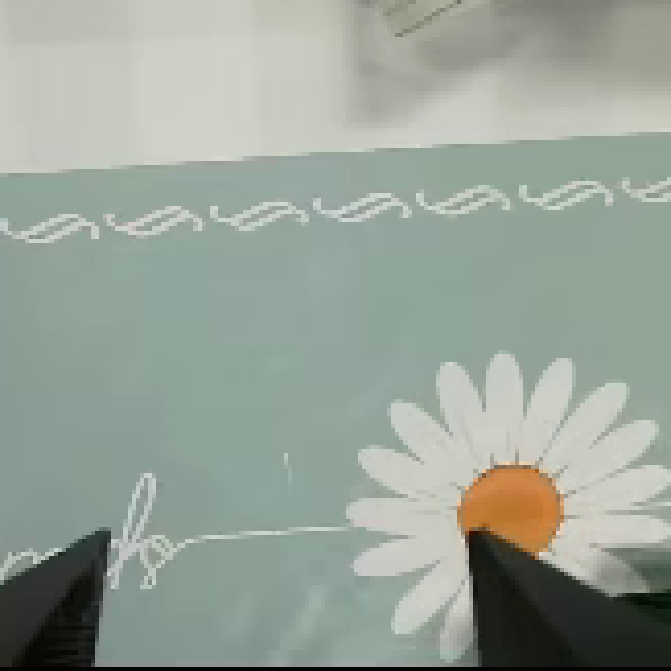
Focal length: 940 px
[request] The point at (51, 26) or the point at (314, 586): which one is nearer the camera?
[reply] the point at (51, 26)
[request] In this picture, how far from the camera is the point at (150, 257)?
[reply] approx. 325mm
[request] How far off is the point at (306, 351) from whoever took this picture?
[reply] approx. 339mm
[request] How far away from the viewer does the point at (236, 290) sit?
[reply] approx. 331mm
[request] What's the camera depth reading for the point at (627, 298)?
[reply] approx. 347mm
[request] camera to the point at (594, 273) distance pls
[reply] approx. 343mm
